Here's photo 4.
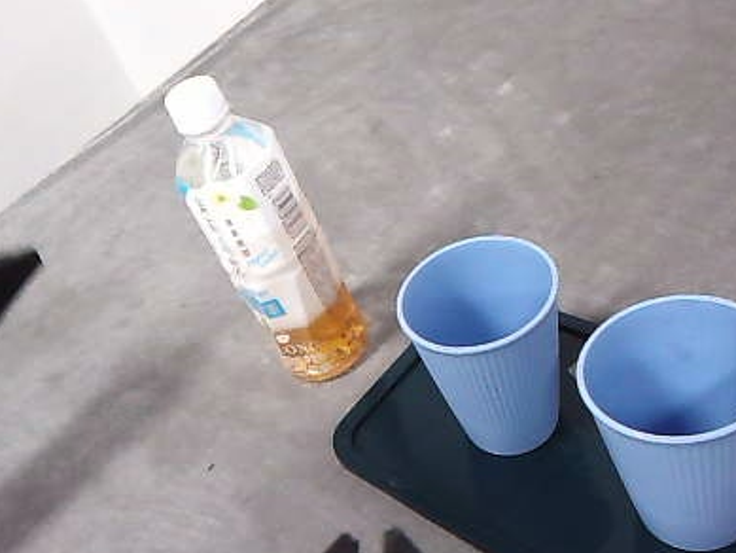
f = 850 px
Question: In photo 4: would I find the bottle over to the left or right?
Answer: Left.

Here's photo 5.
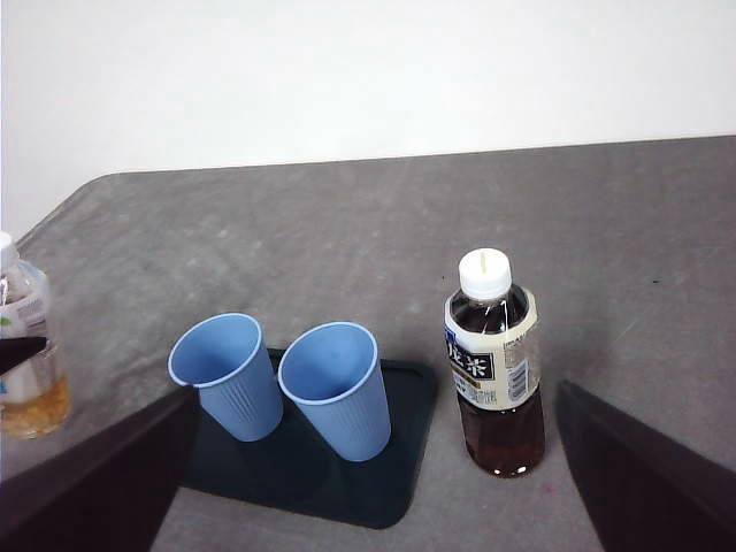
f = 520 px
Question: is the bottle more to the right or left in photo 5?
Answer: Right.

